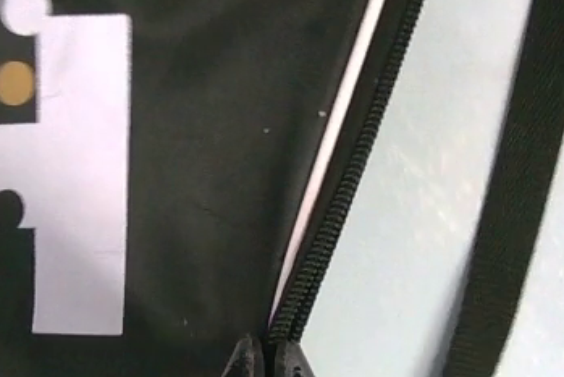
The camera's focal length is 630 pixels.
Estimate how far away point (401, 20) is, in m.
0.178
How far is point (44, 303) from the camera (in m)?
0.177
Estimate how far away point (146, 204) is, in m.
0.177
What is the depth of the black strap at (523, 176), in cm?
19.6
